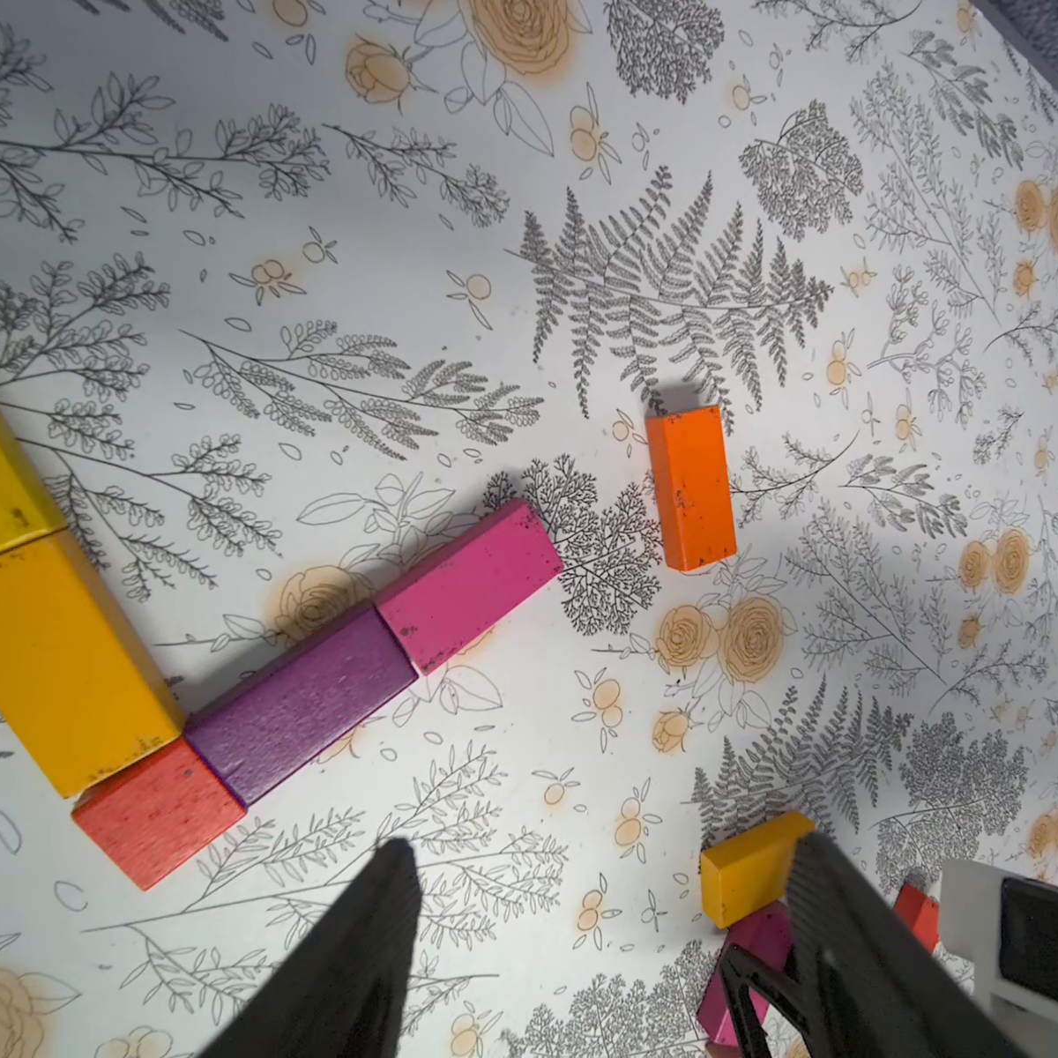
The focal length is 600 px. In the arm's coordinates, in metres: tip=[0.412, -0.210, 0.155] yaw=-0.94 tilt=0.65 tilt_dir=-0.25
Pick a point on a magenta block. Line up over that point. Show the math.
Magenta block: at (480, 575)
Going straight down, the gripper lands at: (419, 667)
Error right in the image ≈ 0.021 m
Error up in the image ≈ 0.027 m
Image right, in the arm's axes = (cos(yaw), sin(yaw)) = (cos(-0.94), sin(-0.94)) = (0.590, -0.808)
Image up, in the arm's axes = (-sin(yaw), cos(yaw)) = (0.808, 0.590)
Move = error right * image right + error up * image up = 0.021 * (0.590, -0.808) + 0.027 * (0.808, 0.590) = (0.034, -0.001) m
Target = tip + move = (0.412, -0.210) + (0.034, -0.001) = (0.446, -0.211) m
Distance to move = sqrt(0.034^2 + (-0.001)^2) = 0.034 m
Lined up before moving (within 0.02 m)? 0.034 >= 0.02, so no
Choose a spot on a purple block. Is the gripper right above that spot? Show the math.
Purple block: at (327, 685)
Going straight down, the gripper lands at: (419, 667)
Error right in the image ≈ -0.028 m
Error up in the image ≈ -0.002 m
Image right, in the arm's axes = (cos(yaw), sin(yaw)) = (cos(-0.94), sin(-0.94)) = (0.590, -0.808)
Image up, in the arm's axes = (-sin(yaw), cos(yaw)) = (0.808, 0.590)
Move = error right * image right + error up * image up = -0.028 * (0.590, -0.808) + (-0.002) * (0.808, 0.590) = (-0.018, 0.021) m
Target = tip + move = (0.412, -0.210) + (-0.018, 0.021) = (0.394, -0.189) m
Distance to move = sqrt((-0.018)^2 + 0.021^2) = 0.028 m
Lined up (within 0.02 m)? 0.028 >= 0.02, so no
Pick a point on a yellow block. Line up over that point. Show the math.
Yellow block: at (33, 622)
Going straight down, the gripper lands at: (419, 667)
Error right in the image ≈ -0.096 m
Error up in the image ≈ 0.025 m
Image right, in the arm's axes = (cos(yaw), sin(yaw)) = (cos(-0.94), sin(-0.94)) = (0.590, -0.808)
Image up, in the arm's axes = (-sin(yaw), cos(yaw)) = (0.808, 0.590)
Move = error right * image right + error up * image up = -0.096 * (0.590, -0.808) + 0.025 * (0.808, 0.590) = (-0.036, 0.092) m
Target = tip + move = (0.412, -0.210) + (-0.036, 0.092) = (0.376, -0.118) m
Distance to move = sqrt((-0.036)^2 + 0.092^2) = 0.099 m
Lined up before moving (within 0.02 m)? 0.099 >= 0.02, so no
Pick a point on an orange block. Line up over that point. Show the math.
Orange block: at (686, 438)
Going straight down, the gripper lands at: (419, 667)
Error right in the image ≈ 0.105 m
Error up in the image ≈ 0.072 m
Image right, in the arm's axes = (cos(yaw), sin(yaw)) = (cos(-0.94), sin(-0.94)) = (0.590, -0.808)
Image up, in the arm's axes = (-sin(yaw), cos(yaw)) = (0.808, 0.590)
Move = error right * image right + error up * image up = 0.105 * (0.590, -0.808) + 0.072 * (0.808, 0.590) = (0.120, -0.042) m
Target = tip + move = (0.412, -0.210) + (0.120, -0.042) = (0.532, -0.252) m
Distance to move = sqrt(0.120^2 + (-0.042)^2) = 0.127 m
Lined up before moving (within 0.02 m)? 0.127 >= 0.02, so no
